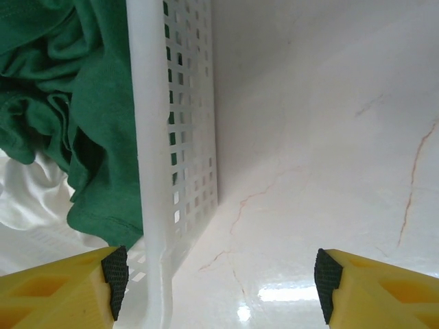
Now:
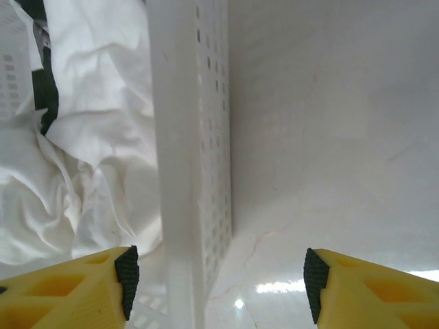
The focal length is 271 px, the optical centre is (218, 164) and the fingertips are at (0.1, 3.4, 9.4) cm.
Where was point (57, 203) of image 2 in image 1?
[57, 172]
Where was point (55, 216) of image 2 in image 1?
[55, 183]
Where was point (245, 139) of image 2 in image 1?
[228, 105]
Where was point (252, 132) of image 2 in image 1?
[235, 98]
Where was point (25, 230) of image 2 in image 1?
[27, 196]
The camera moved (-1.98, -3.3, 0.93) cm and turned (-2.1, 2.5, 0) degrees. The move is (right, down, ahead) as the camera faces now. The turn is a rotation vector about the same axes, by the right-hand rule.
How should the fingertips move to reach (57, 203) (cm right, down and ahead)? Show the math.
In image 1: (57, 172)
Lens distortion: small
With the camera's turn undone = (57, 172) rotated by (2.1, -2.5, 0) degrees = (41, 162)
Parallax in y = 162 - 203 = -41 px
Pixels from centre = 162 - 164 = -2 px
Depth = (focal length · move down - pixels from centre · move ahead) / parallax = (271 · (-3.3) - (-2) · 0.93) / (-41) = (-894.3 - (-1.86)) / (-41) = -892.44 / (-41) = 21.8 cm
Right of the camera ≈ -13.1 cm
Down from the camera ≈ 3.2 cm
Offset = (right, down, depth) - fingertips = (-13.1, 3.2, 21.8) - (0.1, 3.4, 9.4) = (-13.2, -0.2, 12.4) cm
Between the fingers? no
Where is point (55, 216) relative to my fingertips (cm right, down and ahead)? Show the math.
In image 1: (55, 183)
Lens distortion: small
With the camera's turn undone = (55, 183) rotated by (2.1, -2.5, 0) degrees = (39, 173)
Parallax in y = 173 - 216 = -43 px
Pixels from centre = 173 - 164 = 9 px
Depth = (focal length · move down - pixels from centre · move ahead) / parallax = (271 · (-3.3) - 9 · 0.93) / (-43) = (-894.3 - 8.37) / (-43) = -902.67 / (-43) = 21.0 cm
Right of the camera ≈ -12.8 cm
Down from the camera ≈ 4.1 cm
Offset = (right, down, depth) - fingertips = (-12.8, 4.1, 21.0) - (0.1, 3.4, 9.4) = (-12.9, 0.7, 11.6) cm
Between the fingers? no
